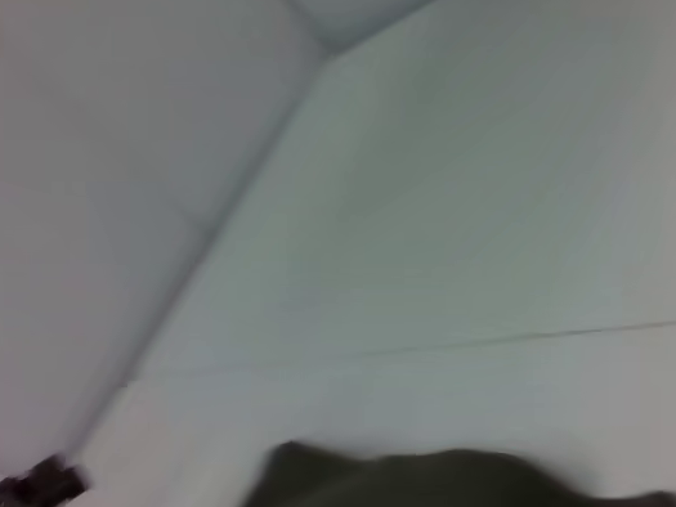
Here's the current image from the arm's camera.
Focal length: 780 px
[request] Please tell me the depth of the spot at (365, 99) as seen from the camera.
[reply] 99.3 cm.
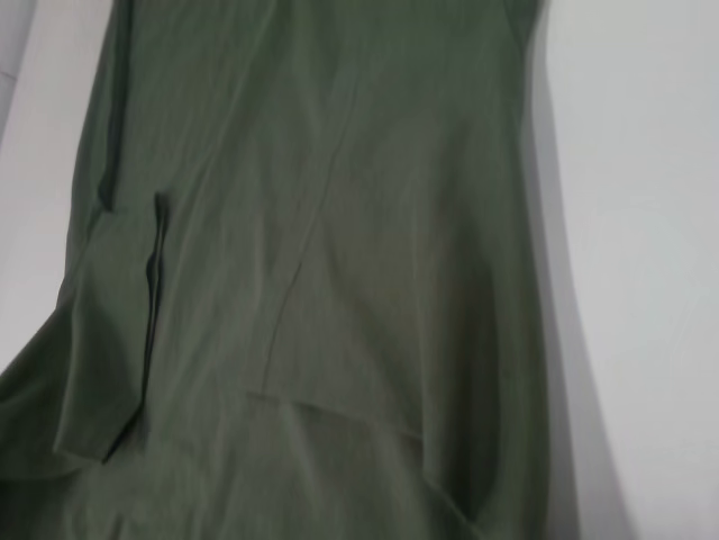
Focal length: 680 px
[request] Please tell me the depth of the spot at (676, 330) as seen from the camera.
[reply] 20.1 cm.
